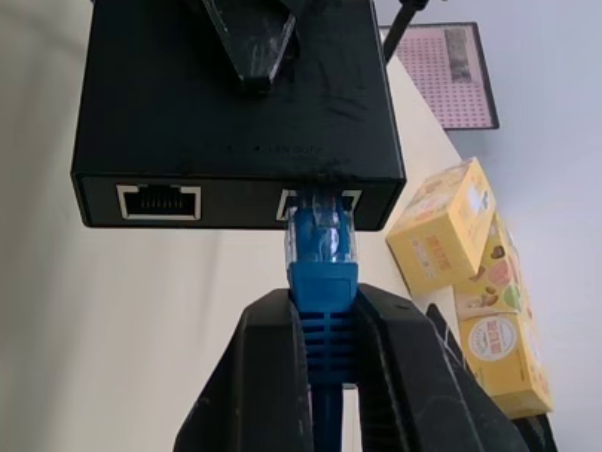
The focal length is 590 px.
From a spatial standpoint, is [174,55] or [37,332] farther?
[37,332]

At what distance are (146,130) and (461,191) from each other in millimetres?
482

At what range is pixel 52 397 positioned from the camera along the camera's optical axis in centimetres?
19.1

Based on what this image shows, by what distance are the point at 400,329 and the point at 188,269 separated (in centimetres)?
20.2

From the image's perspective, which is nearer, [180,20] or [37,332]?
[180,20]

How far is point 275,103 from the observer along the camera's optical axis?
11.3cm

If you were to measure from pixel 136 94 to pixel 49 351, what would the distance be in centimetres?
12.4

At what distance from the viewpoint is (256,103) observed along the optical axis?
0.370ft

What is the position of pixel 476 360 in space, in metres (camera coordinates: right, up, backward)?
(0.172, -0.133, -0.584)

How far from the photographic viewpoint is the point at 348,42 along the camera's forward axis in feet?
0.403

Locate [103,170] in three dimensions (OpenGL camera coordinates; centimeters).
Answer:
(-3.5, 1.0, -10.2)

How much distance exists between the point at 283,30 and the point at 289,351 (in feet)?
0.222

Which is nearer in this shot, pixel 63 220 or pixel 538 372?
pixel 63 220

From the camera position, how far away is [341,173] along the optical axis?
4.17 inches

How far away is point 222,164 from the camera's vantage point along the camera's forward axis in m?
0.105

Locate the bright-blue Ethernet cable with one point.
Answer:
(321, 287)

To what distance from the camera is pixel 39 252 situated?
20.9 cm

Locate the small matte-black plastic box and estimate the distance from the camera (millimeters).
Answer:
(232, 94), 113 millimeters

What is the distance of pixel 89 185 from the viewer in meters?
0.104
